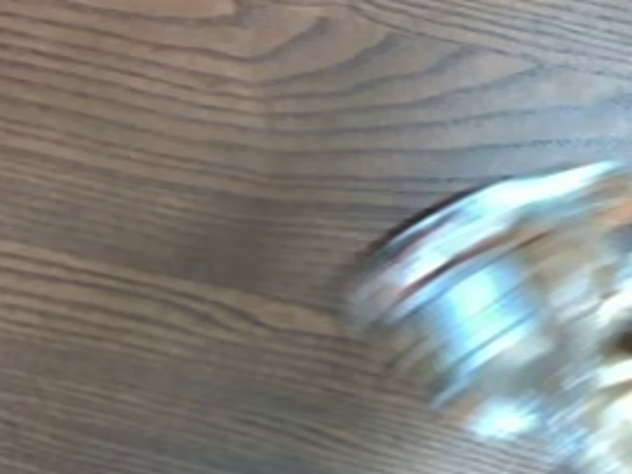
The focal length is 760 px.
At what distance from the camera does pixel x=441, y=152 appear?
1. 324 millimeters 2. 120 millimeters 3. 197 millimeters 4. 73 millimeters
1. 324 millimeters
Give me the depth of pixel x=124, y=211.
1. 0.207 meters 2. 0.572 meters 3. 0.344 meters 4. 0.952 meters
3. 0.344 meters
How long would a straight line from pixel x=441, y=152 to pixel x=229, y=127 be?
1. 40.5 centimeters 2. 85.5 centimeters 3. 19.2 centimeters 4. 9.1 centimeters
4. 9.1 centimeters
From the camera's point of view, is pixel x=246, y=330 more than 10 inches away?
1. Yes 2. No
1. Yes
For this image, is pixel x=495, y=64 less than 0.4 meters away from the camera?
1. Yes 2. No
1. Yes
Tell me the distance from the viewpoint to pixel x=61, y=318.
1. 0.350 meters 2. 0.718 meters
1. 0.350 meters
